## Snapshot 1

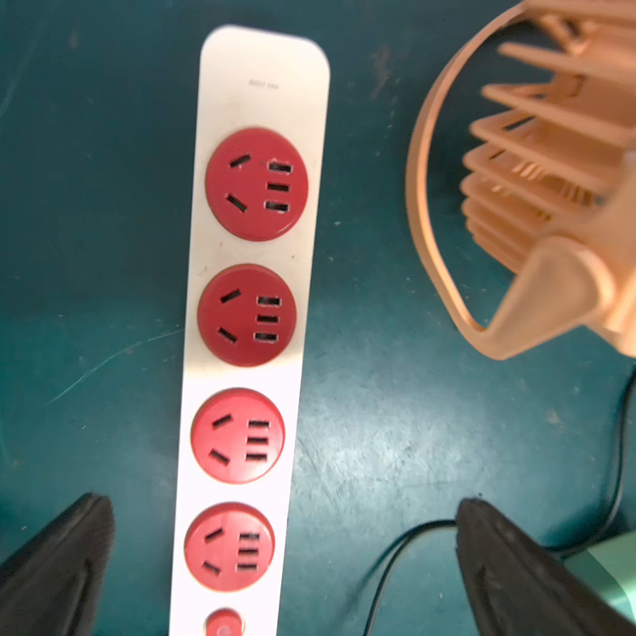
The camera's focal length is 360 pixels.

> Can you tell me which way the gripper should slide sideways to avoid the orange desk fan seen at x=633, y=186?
left
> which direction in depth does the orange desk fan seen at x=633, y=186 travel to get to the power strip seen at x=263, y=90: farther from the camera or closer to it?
farther
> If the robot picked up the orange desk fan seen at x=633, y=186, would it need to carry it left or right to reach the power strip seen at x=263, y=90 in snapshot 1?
left
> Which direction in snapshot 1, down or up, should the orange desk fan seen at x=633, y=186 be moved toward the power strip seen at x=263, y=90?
up
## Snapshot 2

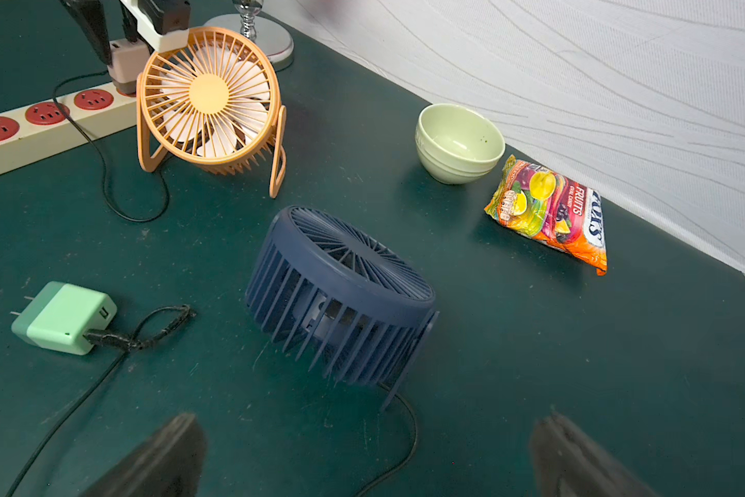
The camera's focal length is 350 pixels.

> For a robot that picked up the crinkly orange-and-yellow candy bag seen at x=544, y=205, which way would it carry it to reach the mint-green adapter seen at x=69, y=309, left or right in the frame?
left
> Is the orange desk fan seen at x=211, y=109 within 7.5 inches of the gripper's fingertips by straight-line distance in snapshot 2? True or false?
false
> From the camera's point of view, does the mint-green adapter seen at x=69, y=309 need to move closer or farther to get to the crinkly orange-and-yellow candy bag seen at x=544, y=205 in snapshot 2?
farther
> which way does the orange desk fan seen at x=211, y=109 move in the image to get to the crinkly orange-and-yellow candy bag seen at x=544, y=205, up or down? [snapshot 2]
down
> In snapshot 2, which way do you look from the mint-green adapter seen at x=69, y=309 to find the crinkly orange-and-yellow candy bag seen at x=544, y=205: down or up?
up
